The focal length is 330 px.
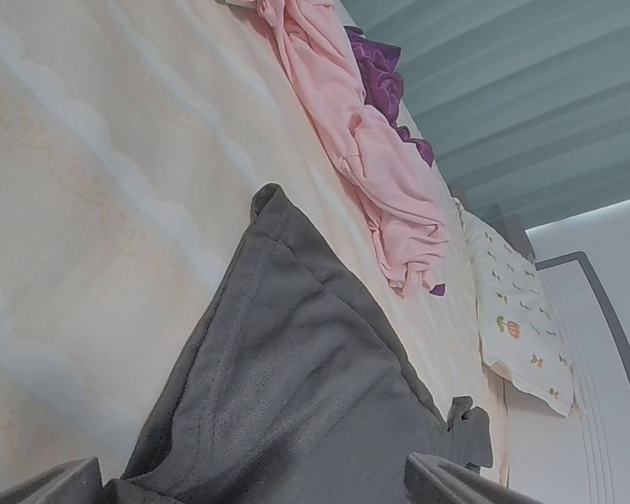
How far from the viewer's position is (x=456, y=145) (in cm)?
148.4

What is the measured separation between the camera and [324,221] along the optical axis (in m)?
0.255

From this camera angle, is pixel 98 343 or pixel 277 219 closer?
pixel 98 343

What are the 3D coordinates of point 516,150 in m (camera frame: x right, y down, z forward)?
(0.916, -0.470, 1.420)

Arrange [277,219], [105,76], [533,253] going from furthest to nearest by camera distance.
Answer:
1. [533,253]
2. [277,219]
3. [105,76]

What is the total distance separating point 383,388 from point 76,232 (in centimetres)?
22.8

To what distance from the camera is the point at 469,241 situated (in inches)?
42.79

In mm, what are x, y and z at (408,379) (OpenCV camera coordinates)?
(87, 112, 286)

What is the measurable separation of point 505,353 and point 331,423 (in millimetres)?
751

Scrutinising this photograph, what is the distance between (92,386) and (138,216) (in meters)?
0.070

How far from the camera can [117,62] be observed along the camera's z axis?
5.45 inches

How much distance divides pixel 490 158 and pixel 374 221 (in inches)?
55.75

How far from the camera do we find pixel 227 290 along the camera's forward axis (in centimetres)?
14.5

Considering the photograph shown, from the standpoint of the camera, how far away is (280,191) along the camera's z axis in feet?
0.617

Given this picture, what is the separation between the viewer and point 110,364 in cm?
9.3

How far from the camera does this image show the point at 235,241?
0.167 metres

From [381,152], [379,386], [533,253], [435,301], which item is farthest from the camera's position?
[533,253]

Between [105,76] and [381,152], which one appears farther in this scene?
[381,152]

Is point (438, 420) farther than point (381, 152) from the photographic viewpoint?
Yes

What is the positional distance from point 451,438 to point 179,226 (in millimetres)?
412

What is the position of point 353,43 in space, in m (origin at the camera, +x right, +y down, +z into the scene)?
(0.053, -0.252, 0.379)

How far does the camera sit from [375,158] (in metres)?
0.305

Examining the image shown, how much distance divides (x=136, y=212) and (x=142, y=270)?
25 millimetres
